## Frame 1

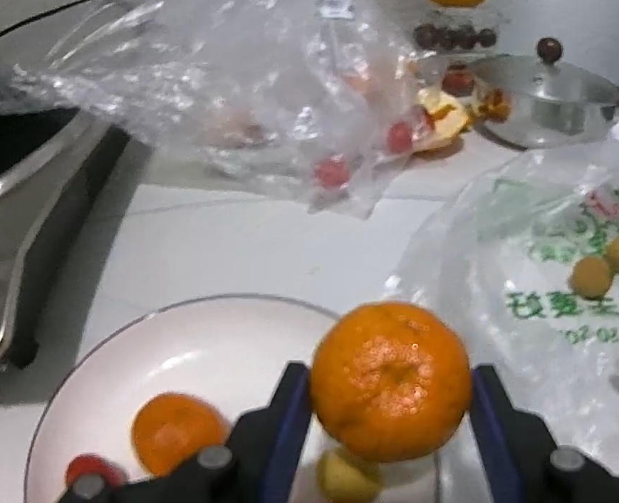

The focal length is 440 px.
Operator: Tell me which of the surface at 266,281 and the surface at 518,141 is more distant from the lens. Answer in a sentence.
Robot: Between the surface at 266,281 and the surface at 518,141, the more distant from the lens is the surface at 518,141.
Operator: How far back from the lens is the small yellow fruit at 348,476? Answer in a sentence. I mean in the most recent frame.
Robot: Relative to the camera, the small yellow fruit at 348,476 sits at a depth of 142mm.
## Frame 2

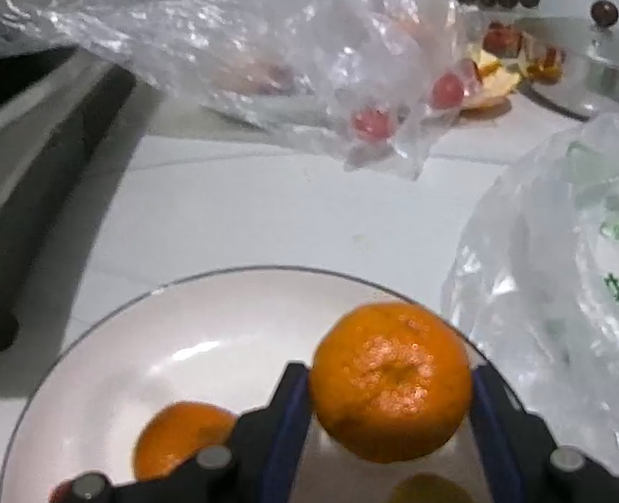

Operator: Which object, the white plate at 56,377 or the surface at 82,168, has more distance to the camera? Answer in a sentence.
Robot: Of the white plate at 56,377 and the surface at 82,168, the one with the larger depth is the surface at 82,168.
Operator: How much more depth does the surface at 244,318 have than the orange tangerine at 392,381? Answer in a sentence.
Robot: The range offset of the surface at 244,318 beyond the orange tangerine at 392,381 is 64mm.
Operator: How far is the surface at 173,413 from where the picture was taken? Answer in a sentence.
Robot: Seen from the camera, the surface at 173,413 lies at a depth of 115mm.
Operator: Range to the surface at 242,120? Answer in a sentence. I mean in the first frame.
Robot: Looking through the camera, the surface at 242,120 is about 334mm away.
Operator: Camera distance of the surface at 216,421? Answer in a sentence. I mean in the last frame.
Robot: The surface at 216,421 lies at roughly 115mm from the camera.
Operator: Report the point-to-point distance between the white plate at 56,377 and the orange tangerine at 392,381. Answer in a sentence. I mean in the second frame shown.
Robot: In the real scene, the white plate at 56,377 and the orange tangerine at 392,381 are separated by 123mm, point to point.
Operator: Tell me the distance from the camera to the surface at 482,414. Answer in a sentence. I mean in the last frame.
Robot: The surface at 482,414 lies at roughly 94mm from the camera.
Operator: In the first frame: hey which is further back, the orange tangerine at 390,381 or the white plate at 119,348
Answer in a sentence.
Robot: As for the orange tangerine at 390,381 and the white plate at 119,348, the farther away is the white plate.
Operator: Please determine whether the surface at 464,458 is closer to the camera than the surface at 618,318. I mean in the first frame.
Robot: Yes.
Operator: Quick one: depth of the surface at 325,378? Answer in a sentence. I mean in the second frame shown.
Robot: The depth at the surface at 325,378 is 108mm.
